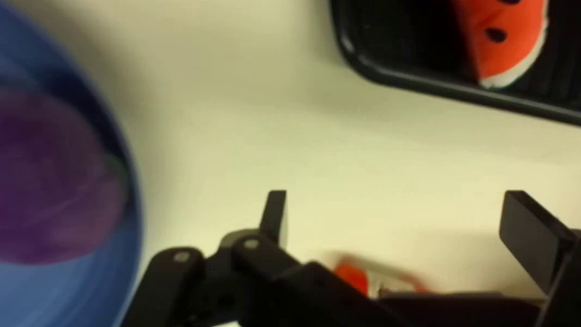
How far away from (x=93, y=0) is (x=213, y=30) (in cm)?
6.3

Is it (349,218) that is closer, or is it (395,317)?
(395,317)

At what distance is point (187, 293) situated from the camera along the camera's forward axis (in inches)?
3.90

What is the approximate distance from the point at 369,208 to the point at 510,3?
0.149 metres

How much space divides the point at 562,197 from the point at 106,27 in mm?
334

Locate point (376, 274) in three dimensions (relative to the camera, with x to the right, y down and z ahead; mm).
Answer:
(57, 74, 265)

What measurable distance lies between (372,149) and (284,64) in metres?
0.079

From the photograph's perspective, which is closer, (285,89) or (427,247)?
(285,89)

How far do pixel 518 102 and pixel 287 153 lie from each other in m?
0.150

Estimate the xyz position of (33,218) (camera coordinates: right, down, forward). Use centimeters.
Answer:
(-9.8, 2.1, 16.1)

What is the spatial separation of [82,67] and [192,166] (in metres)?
0.079

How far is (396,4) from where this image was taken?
0.796 feet

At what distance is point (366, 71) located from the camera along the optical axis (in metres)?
0.222

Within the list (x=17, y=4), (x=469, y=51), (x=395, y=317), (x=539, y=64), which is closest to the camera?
(x=395, y=317)

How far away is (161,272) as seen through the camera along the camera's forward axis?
0.344ft

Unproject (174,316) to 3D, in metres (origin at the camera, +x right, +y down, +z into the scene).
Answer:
(-0.025, 0.033, 0.090)

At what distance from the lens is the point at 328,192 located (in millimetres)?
263

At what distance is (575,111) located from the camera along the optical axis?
0.253m

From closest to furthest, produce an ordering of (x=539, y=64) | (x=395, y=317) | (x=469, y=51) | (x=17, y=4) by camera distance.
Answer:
(x=395, y=317), (x=17, y=4), (x=469, y=51), (x=539, y=64)

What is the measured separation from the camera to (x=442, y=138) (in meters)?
0.270

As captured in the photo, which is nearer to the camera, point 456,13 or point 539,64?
point 456,13

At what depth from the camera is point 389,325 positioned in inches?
2.98

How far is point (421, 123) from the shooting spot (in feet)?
0.869
